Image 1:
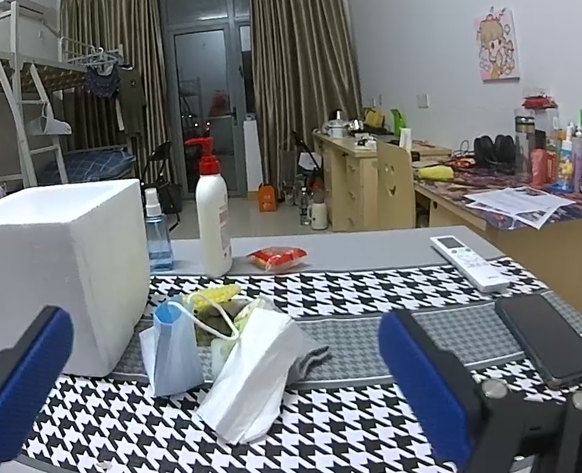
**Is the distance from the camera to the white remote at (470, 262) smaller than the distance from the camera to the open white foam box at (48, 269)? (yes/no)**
no

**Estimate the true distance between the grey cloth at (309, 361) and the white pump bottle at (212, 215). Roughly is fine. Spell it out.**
two hundred fifty-one millimetres

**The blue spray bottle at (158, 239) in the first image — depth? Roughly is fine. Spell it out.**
five hundred thirty-seven millimetres

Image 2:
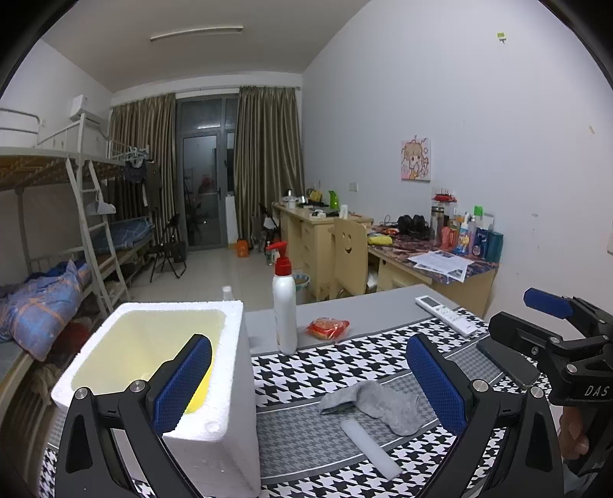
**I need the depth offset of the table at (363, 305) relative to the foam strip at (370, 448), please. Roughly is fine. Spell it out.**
three hundred fifty-three millimetres

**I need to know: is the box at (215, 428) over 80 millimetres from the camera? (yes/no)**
yes

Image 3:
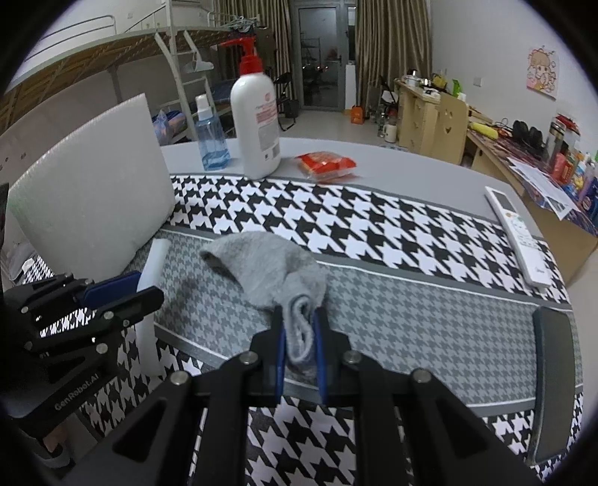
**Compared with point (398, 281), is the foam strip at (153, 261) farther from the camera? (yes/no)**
no

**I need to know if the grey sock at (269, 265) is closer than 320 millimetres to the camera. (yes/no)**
yes

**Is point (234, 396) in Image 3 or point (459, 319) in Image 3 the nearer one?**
point (234, 396) in Image 3

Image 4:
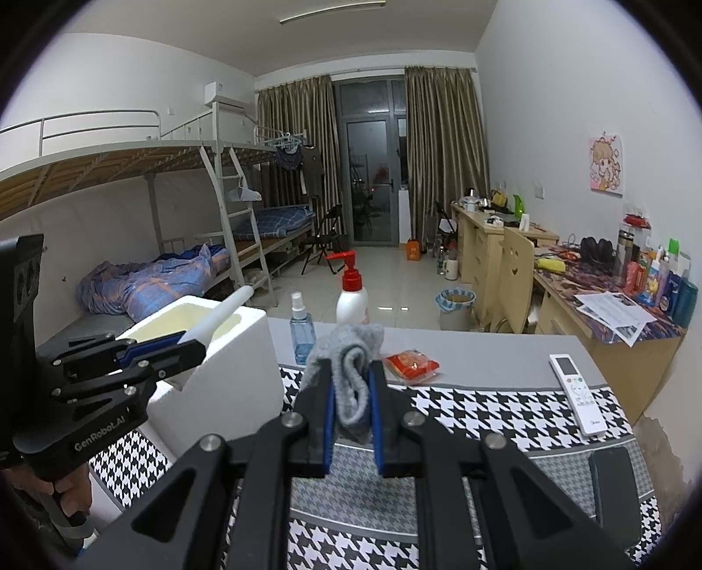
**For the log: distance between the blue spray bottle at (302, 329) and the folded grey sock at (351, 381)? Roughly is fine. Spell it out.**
three hundred twenty-seven millimetres

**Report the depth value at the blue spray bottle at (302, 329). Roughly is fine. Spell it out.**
four hundred thirty-four millimetres

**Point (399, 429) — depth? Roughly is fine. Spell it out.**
seventy-four millimetres

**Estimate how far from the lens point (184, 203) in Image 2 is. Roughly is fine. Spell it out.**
three thousand three hundred sixty-four millimetres

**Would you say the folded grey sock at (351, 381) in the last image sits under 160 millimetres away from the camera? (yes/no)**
yes

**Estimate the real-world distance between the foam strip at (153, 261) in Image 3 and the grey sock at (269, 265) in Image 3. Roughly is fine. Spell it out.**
ninety-two millimetres

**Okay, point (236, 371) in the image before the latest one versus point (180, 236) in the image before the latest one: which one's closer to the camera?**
point (236, 371) in the image before the latest one

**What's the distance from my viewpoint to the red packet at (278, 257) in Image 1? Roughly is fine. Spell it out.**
five hundred thirty-six millimetres

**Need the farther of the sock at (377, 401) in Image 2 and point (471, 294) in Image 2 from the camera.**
point (471, 294) in Image 2

